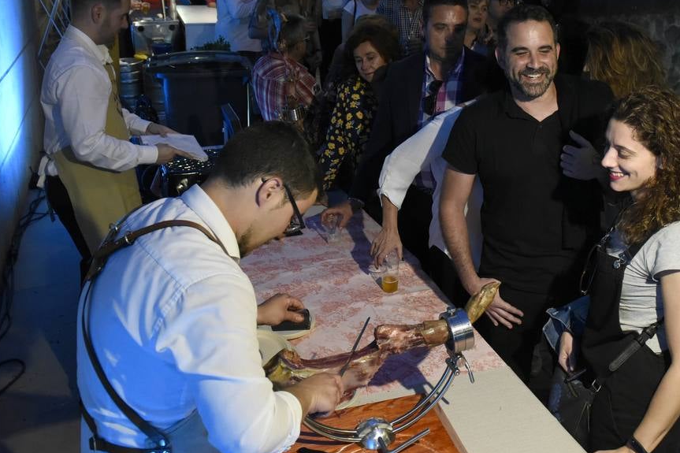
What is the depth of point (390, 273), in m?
2.730
